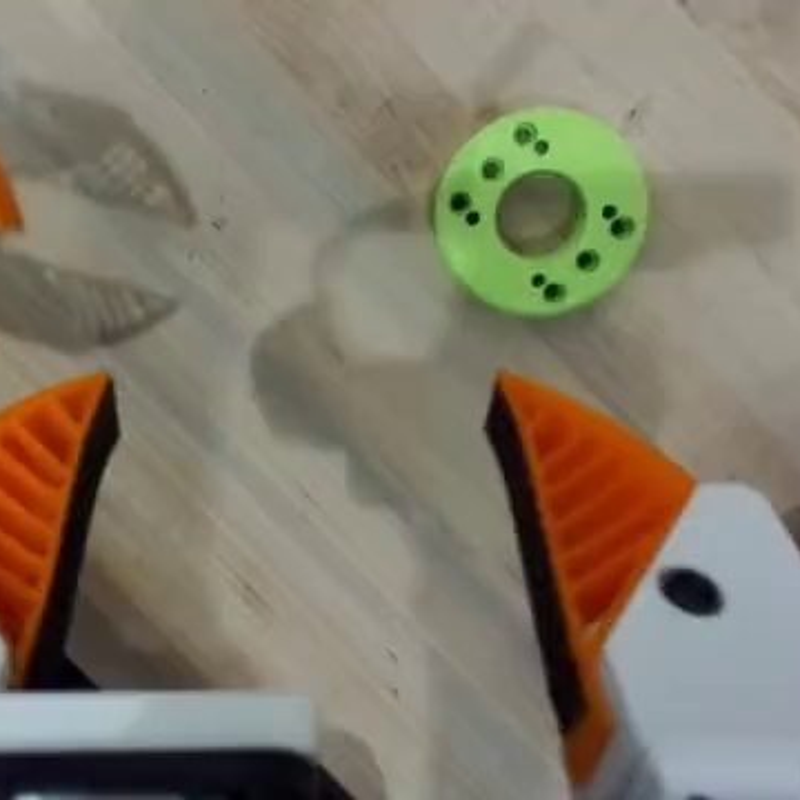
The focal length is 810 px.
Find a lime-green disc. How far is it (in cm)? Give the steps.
Location: (538, 212)
Endpoints: (444, 261), (637, 164)
Size in pixels = √((637 − 444)² + (261 − 164)²) = 216 px
True size ≈ 8.9 cm
Distance = focal length × true size / size in pixels = 810 × 8.9 / 216 = 33.4 cm
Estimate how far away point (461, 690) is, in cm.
42.7
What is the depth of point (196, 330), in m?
0.412
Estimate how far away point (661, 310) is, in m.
0.374
